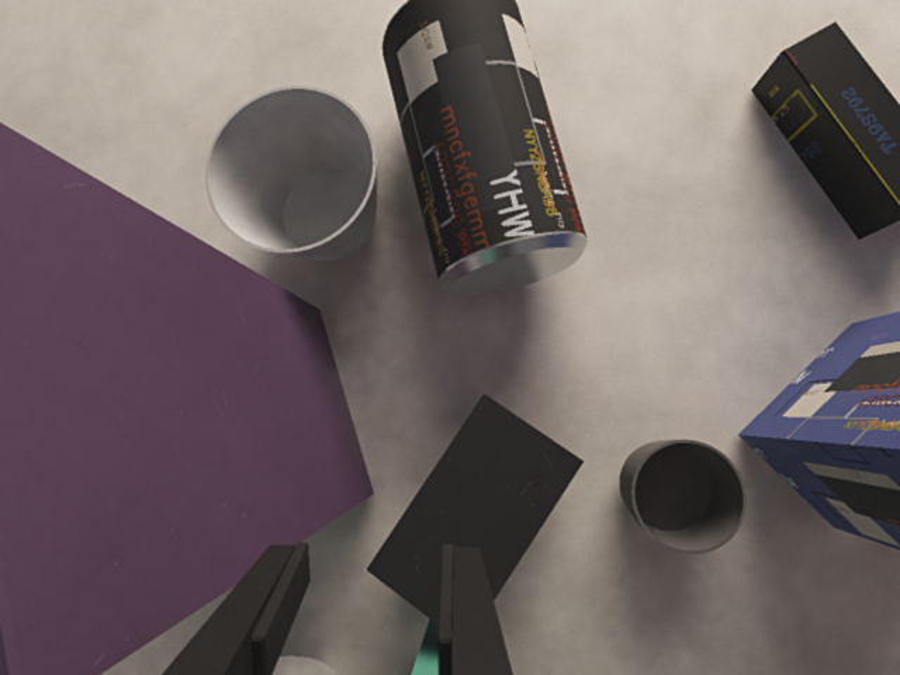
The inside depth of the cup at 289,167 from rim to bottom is 5.2 centimeters.
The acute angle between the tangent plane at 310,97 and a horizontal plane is 80°.
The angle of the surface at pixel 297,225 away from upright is 90°.
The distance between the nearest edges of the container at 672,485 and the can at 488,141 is 8.5 centimeters.
